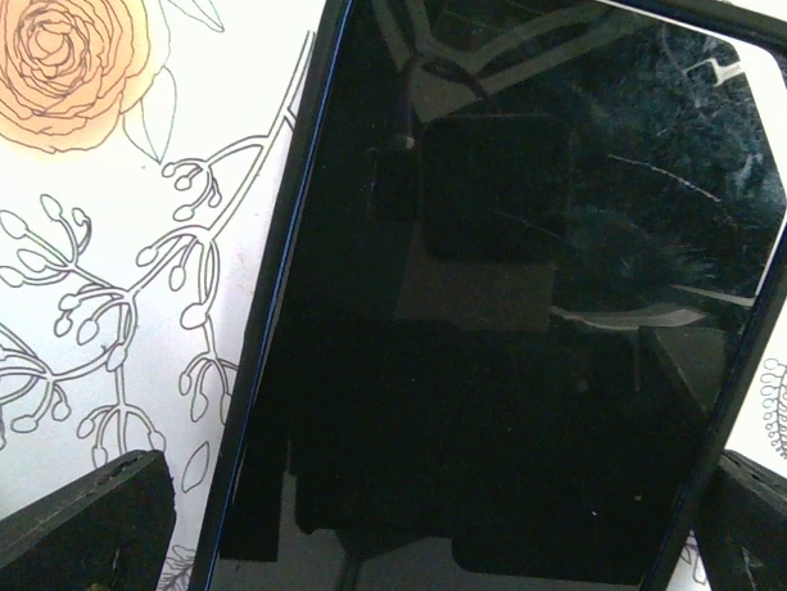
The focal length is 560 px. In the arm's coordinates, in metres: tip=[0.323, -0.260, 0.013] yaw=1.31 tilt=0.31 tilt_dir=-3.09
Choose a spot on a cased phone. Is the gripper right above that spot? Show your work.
Cased phone: at (519, 297)
Going straight down, the gripper lands at: (435, 474)
Offset right in the picture: about 0.014 m
Offset up in the picture: about 0.032 m
Picture right, in the arm's axes = (cos(yaw), sin(yaw)) = (cos(1.31), sin(1.31)) = (0.258, 0.966)
Picture up, in the arm's axes = (-sin(yaw), cos(yaw)) = (-0.966, 0.258)
Move = offset right * picture right + offset up * picture up = 0.014 * (0.258, 0.966) + 0.032 * (-0.966, 0.258) = (-0.027, 0.022) m
Goal = tip + move = (0.323, -0.260) + (-0.027, 0.022) = (0.296, -0.238) m
Length of the move = sqrt((-0.027)^2 + 0.022^2) = 0.035 m
Lined up (within 0.02 m)? 0.035 >= 0.02, so no
